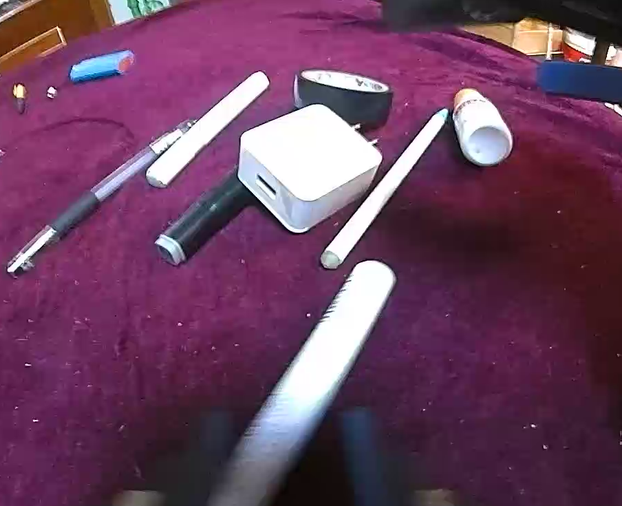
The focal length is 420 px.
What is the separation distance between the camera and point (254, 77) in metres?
0.282

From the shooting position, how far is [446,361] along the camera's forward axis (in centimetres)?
13.6

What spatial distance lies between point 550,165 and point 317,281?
0.506 ft

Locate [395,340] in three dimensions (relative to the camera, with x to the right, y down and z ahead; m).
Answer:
(0.030, 0.030, 0.144)

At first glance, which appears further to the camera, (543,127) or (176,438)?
(543,127)

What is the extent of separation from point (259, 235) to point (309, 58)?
218 millimetres

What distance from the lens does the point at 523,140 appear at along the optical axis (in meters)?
0.228

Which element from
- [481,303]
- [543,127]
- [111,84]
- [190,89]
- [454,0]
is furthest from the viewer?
[111,84]

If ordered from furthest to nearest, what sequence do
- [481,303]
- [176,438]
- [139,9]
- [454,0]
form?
[139,9] > [481,303] > [176,438] > [454,0]

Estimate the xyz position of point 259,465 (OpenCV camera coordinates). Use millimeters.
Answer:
(-14, 60, 109)

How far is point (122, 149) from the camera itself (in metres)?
0.258

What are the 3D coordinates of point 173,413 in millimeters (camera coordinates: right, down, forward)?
(-47, 54, 131)

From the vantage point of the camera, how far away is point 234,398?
13.3 cm

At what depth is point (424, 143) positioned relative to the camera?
217mm

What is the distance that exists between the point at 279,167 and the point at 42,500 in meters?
0.157

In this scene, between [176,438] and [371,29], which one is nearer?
[176,438]

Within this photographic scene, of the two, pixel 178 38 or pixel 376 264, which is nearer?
pixel 376 264

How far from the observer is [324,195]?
167 mm

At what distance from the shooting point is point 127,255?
186 millimetres

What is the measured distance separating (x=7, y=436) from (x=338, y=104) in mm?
224

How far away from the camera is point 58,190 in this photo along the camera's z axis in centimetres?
23.6

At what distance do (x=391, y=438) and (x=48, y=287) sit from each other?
0.553 feet

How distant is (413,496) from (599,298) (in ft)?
0.414
